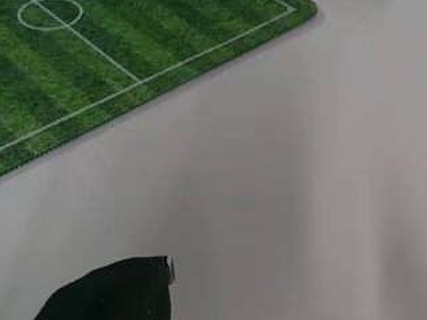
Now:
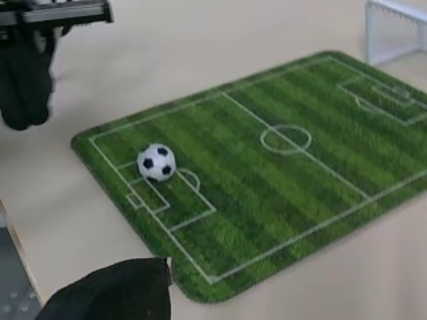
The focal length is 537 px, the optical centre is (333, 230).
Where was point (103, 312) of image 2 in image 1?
on the gripper
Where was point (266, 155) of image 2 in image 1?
[20, 33]
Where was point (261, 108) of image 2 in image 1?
out of view
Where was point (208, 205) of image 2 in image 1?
out of view
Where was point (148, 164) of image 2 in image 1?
out of view
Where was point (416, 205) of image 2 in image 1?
[195, 87]
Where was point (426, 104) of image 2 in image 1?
out of view
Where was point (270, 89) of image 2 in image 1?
out of view
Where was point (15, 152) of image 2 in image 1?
out of view
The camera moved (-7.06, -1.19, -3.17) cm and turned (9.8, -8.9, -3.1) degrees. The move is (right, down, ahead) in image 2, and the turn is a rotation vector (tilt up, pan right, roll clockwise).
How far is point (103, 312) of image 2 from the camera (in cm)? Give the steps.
In image 1: it moves with the camera, so can't triangulate
Depth ~ 7.4 cm
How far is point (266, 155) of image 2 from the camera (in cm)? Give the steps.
In image 1: (20, 33)
Lens distortion: small
With the camera's turn undone = (20, 33) rotated by (-9.8, 8.9, 3.1) degrees = (142, 129)
Parallax in x = 142 - 266 = -124 px
Pixels from centre = 142 - 333 = -191 px
Depth = (focal length * move right - pixels from centre * move ahead) / parallax = (537 * (-7.06) - (-191) * (-3.17)) / (-124) = (-3791.22 - 605.47) / (-124) = -4396.69 / (-124) = 35.5 cm
